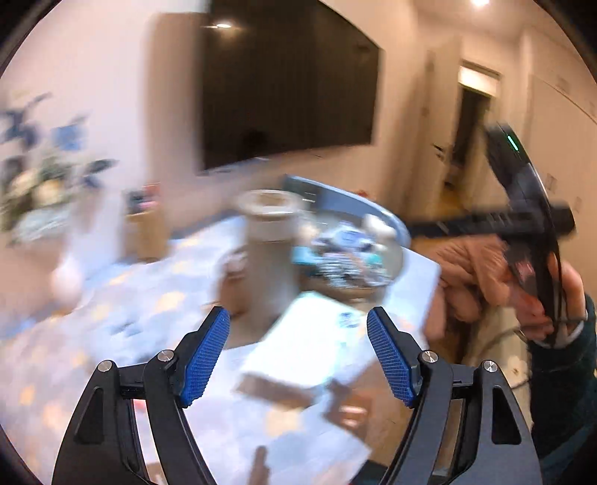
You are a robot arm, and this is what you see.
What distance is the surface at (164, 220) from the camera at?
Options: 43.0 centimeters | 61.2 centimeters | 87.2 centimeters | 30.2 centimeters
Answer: 43.0 centimeters
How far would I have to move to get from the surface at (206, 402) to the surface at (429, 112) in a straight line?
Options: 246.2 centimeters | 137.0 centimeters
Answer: 246.2 centimeters
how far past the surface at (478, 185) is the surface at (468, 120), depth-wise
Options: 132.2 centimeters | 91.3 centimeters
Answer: 91.3 centimeters
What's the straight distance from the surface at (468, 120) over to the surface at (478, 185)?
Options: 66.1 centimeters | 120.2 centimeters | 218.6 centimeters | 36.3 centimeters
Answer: 218.6 centimeters
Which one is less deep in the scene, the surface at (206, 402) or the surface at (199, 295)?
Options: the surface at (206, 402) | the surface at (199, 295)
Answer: the surface at (206, 402)
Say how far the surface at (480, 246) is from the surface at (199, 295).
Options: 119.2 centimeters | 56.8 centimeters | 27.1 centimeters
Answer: 119.2 centimeters
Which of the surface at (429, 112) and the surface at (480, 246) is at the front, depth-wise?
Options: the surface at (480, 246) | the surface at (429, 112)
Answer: the surface at (480, 246)
